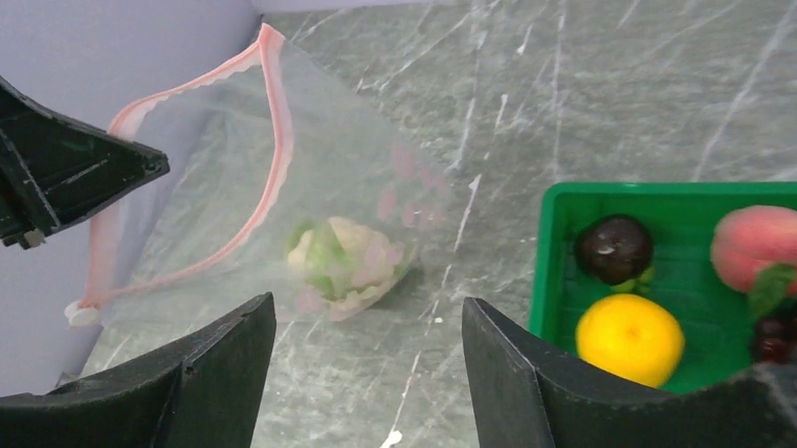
Swinging the camera right or left: which one points it more at the green tray at column 682, row 208? Return JSON.
Answer:
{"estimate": "right"}
To hide the small dark round fruit at column 614, row 245, which half of the photo should you cover, the right or left? Return JSON.
Answer:
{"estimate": "right"}
